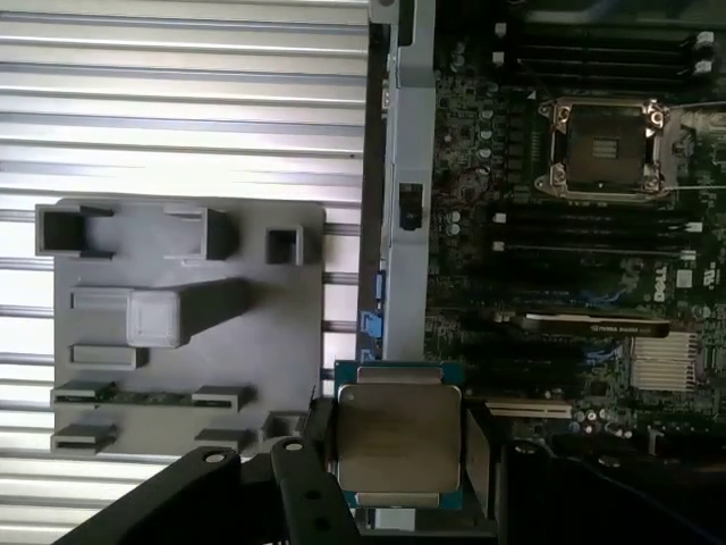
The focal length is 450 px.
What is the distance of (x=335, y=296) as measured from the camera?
36.5cm

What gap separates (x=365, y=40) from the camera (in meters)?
0.354

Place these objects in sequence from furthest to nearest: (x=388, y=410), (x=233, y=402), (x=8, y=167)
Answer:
(x=8, y=167) → (x=233, y=402) → (x=388, y=410)

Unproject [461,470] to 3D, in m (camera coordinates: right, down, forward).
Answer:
(0.034, 0.067, 0.156)

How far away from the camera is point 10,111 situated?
0.363m

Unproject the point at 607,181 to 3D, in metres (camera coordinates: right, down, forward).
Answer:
(0.183, -0.073, 0.335)

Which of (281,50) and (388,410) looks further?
(281,50)

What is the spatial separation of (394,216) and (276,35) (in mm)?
250

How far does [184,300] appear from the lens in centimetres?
22.9

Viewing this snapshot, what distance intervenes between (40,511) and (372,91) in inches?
17.48

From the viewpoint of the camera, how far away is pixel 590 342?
0.343 metres

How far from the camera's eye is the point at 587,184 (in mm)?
335

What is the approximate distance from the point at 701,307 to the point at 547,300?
11.9 centimetres

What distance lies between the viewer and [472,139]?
0.336 metres

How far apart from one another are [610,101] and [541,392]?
0.225 meters

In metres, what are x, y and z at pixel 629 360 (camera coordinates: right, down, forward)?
(0.204, 0.064, 0.343)

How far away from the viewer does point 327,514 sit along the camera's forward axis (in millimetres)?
83

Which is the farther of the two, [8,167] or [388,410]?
[8,167]

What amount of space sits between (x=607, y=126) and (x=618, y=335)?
16.2cm

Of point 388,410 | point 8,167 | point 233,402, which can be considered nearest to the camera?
point 388,410

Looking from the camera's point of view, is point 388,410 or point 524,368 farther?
point 524,368

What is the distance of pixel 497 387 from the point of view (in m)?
0.343

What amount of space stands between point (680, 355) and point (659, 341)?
0.067ft
